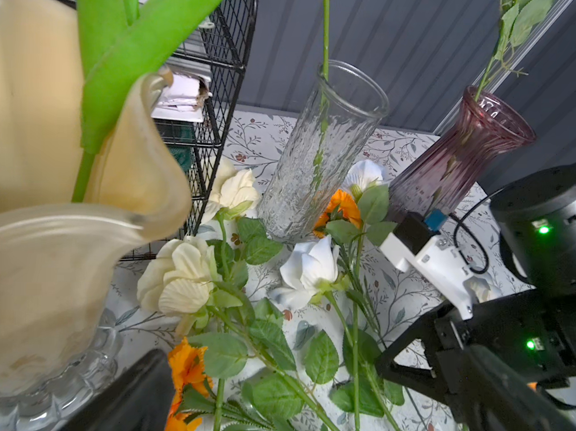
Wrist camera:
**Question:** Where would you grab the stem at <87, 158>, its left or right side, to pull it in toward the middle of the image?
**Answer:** Right

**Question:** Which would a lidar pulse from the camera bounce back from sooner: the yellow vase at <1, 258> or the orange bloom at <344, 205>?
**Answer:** The yellow vase

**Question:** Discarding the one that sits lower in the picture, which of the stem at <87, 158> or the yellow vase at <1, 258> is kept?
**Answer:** The stem

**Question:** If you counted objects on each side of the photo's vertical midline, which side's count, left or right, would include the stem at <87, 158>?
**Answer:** Left

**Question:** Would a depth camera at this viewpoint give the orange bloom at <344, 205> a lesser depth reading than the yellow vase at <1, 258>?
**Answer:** No

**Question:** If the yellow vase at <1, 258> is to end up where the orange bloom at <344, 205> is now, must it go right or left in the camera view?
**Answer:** Right

